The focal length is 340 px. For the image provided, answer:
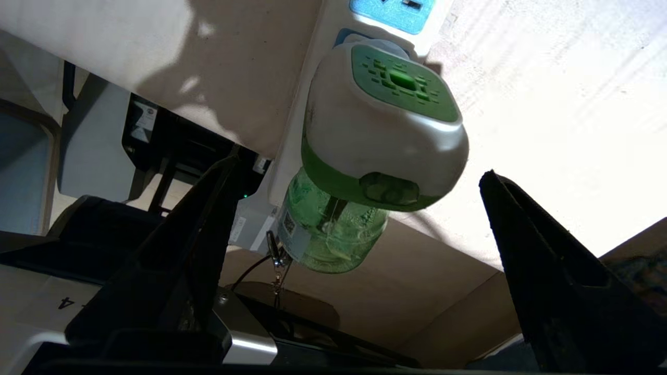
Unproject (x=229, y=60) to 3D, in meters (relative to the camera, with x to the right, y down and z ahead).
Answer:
(-0.054, -0.065, 0.171)

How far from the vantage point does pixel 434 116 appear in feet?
0.30

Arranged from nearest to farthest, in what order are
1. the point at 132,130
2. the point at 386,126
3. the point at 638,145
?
the point at 386,126 → the point at 638,145 → the point at 132,130

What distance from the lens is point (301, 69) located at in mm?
173

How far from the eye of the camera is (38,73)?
0.99 meters

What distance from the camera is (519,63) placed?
0.19 m

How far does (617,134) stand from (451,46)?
0.13m

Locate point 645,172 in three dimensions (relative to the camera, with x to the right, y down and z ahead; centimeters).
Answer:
(22.1, -1.2, 24.0)

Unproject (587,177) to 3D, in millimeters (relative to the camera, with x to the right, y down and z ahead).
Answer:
(179, -8, 238)

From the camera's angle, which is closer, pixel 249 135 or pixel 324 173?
pixel 324 173

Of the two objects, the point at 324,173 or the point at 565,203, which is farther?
the point at 565,203

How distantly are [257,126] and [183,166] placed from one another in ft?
2.54

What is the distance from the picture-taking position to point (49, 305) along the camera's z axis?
296 millimetres

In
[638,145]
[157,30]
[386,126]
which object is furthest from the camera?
[638,145]

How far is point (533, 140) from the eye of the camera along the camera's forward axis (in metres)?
0.22

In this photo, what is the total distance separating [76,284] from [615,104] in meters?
0.46

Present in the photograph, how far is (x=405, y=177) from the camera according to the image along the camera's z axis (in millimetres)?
91

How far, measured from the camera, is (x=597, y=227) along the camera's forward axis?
0.27m

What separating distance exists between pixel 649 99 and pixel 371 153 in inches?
8.78

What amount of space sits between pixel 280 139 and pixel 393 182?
0.12m

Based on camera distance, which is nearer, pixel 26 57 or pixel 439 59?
pixel 439 59

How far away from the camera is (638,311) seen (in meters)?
0.07

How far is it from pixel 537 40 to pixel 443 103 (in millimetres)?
130
